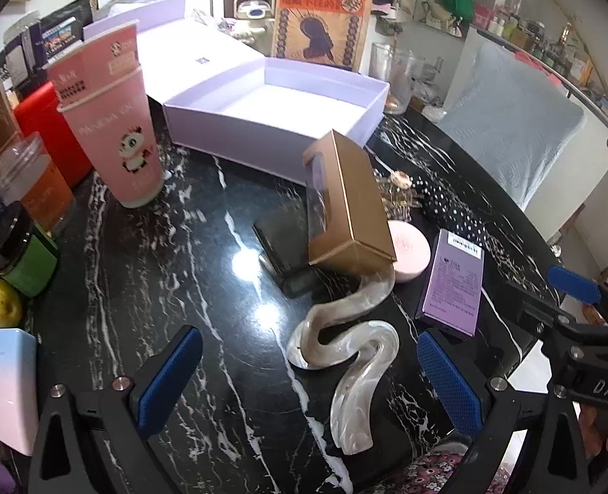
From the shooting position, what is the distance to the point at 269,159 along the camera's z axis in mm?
250

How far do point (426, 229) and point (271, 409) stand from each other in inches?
8.16

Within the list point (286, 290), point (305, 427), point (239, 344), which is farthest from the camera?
point (286, 290)

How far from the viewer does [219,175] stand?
25.9 centimetres

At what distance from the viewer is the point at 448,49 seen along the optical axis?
4.735 feet

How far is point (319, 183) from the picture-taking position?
0.17 metres

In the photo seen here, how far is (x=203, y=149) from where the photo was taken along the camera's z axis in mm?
280

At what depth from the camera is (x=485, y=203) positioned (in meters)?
0.27

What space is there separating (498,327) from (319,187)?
199 mm

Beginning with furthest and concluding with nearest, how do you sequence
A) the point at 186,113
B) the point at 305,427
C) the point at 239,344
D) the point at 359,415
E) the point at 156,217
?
the point at 186,113, the point at 156,217, the point at 239,344, the point at 305,427, the point at 359,415

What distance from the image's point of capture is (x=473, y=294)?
178 millimetres

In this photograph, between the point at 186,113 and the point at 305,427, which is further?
the point at 186,113

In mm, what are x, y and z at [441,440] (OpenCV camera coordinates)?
(97, 137, 127)

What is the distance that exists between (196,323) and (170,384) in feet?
0.33

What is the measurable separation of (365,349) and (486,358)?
0.399 feet

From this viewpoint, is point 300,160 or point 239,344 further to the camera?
point 300,160

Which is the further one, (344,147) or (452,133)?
(452,133)

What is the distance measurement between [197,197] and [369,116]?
211mm

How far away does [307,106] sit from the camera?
13.90 inches

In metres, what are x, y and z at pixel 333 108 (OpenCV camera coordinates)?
(0.043, -0.211, 0.354)

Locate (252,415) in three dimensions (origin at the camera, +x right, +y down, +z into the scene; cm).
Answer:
(-3.3, 10.7, 13.9)

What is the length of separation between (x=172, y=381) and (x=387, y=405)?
13.7 centimetres

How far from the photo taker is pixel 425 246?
19.4cm
